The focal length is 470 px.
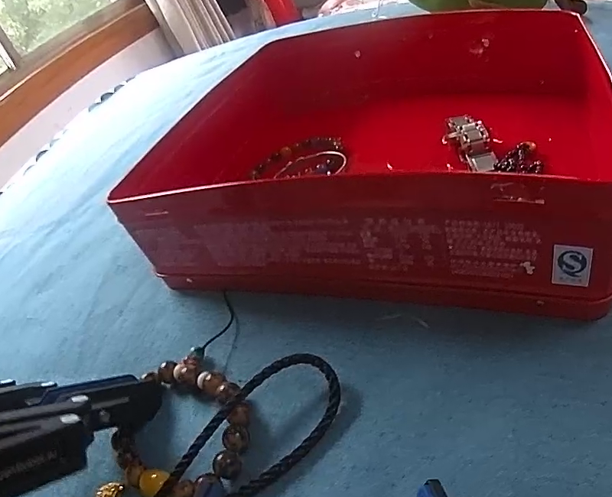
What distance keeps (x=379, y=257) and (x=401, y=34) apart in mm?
231

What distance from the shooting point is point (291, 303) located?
0.751 feet

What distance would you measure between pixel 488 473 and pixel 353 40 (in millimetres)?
330

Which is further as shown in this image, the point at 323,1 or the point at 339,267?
the point at 323,1

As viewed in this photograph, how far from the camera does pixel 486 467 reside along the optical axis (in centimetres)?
13.9

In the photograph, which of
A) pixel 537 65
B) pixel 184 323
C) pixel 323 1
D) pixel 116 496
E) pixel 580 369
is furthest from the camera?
pixel 323 1

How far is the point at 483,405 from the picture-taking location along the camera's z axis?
0.515 ft

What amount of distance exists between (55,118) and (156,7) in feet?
2.307

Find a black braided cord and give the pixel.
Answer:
(296, 417)

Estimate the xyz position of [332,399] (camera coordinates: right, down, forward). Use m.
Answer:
(0.010, 0.058, 0.175)

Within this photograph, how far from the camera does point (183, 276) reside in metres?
0.258

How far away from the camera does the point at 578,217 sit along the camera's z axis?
5.51 inches

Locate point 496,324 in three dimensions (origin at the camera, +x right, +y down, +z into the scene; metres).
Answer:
(0.079, 0.029, 0.181)

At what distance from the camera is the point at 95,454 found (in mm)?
201

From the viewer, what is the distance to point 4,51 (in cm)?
135.1

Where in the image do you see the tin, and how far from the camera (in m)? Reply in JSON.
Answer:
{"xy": [379, 247], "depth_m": 0.188}

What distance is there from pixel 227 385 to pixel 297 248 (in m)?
0.067

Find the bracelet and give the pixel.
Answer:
(236, 419)

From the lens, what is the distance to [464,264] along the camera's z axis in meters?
0.176

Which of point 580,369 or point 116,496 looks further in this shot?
point 116,496
